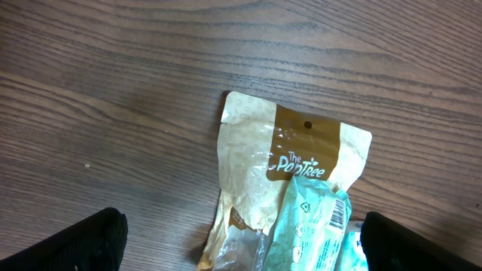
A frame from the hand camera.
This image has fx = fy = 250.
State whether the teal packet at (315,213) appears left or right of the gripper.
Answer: right
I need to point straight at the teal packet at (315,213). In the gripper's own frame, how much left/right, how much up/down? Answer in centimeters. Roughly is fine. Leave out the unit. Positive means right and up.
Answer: (+6, -7)
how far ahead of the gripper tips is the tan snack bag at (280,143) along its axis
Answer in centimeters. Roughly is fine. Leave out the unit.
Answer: 11
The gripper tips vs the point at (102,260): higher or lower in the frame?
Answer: higher
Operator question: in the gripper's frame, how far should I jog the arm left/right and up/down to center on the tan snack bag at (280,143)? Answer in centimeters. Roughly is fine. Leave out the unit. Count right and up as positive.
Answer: (+3, -2)
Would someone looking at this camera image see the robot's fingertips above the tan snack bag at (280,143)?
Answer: no
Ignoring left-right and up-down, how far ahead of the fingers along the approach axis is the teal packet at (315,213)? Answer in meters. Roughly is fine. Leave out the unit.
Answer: 0.08
